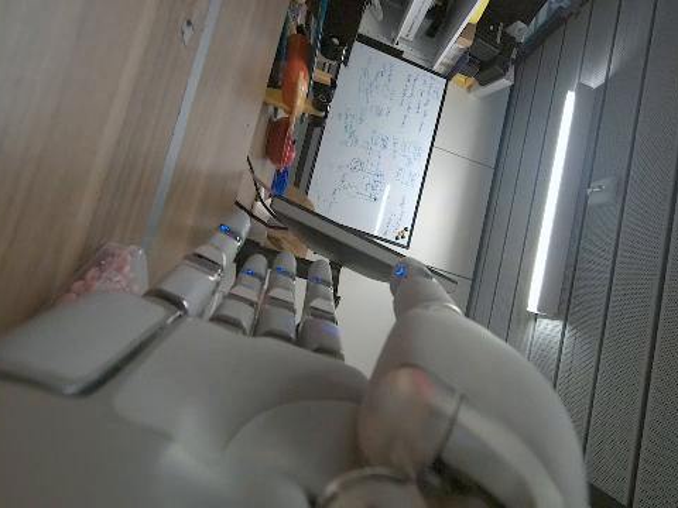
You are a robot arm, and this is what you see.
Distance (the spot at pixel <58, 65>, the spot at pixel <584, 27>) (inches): 99
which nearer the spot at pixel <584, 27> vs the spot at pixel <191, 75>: spot at pixel <191, 75>
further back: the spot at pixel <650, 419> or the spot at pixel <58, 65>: spot at pixel <650, 419>
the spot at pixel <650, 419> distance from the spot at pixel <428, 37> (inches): 83
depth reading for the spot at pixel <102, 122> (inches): 6
